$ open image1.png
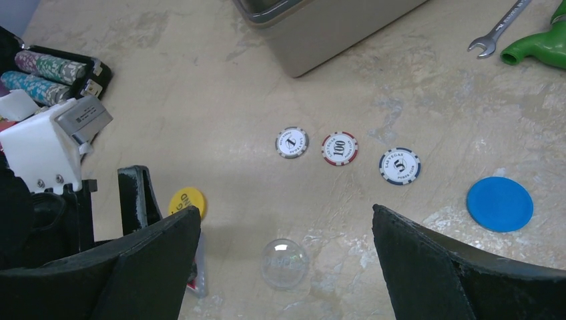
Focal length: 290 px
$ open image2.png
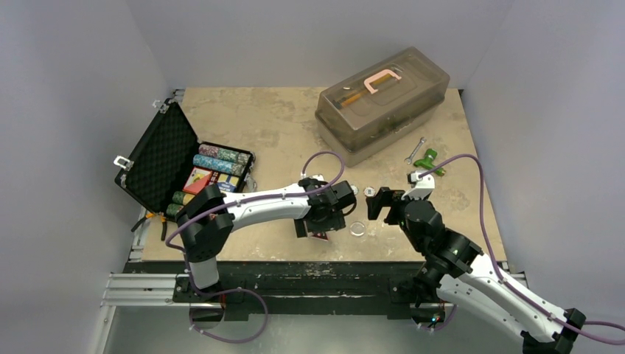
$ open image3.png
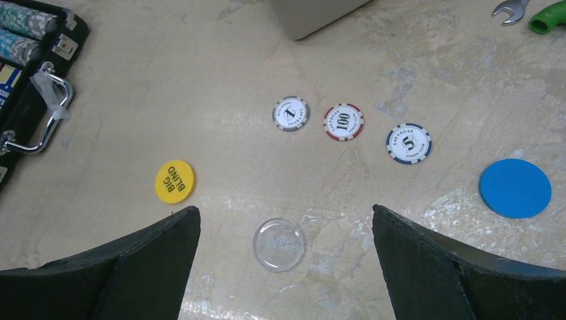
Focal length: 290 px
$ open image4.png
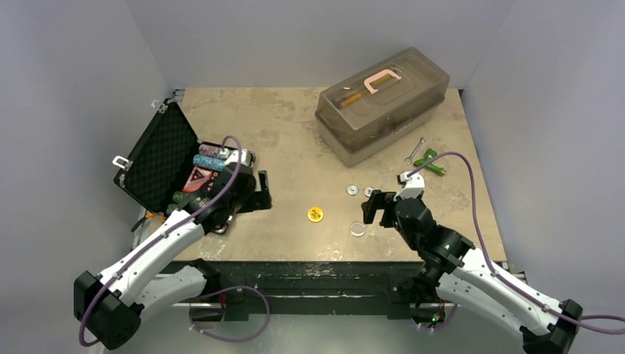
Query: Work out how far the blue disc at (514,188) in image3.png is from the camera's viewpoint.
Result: 23.8cm.
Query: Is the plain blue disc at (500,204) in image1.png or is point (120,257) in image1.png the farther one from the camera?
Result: The farther one is the plain blue disc at (500,204) in image1.png.
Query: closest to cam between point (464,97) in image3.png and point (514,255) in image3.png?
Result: It looks like point (514,255) in image3.png is nearer.
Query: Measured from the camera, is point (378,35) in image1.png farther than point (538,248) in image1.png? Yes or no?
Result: yes
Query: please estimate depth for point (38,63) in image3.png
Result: Approximately 38.4cm.
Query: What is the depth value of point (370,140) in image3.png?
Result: I'd estimate 28.3cm.
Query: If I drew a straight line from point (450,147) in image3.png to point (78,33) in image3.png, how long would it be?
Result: Somewhere around 50.7cm.
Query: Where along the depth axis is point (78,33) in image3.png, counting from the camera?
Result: Maybe 41.4cm.
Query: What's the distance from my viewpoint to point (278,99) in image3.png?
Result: Roughly 32.0cm from the viewpoint.
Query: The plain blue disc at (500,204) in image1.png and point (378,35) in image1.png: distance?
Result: The distance is about 23.3cm.
